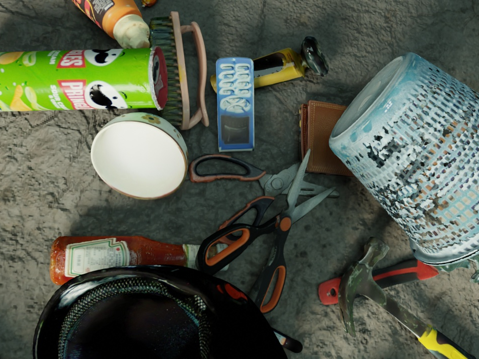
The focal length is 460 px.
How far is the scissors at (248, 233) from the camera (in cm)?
58.6
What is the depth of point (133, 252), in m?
0.527
